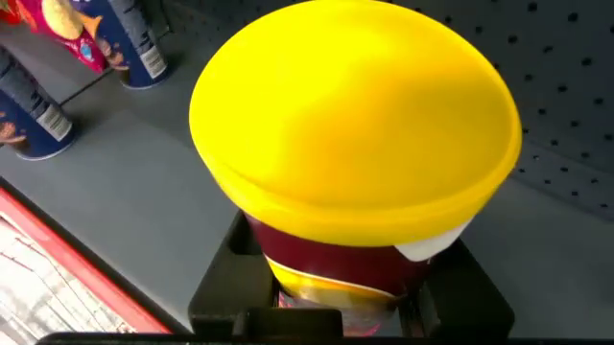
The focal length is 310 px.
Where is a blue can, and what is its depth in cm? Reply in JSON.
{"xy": [111, 17], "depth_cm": 32.0}
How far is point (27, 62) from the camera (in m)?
0.44
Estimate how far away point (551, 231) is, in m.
0.30
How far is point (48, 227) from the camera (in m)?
0.30
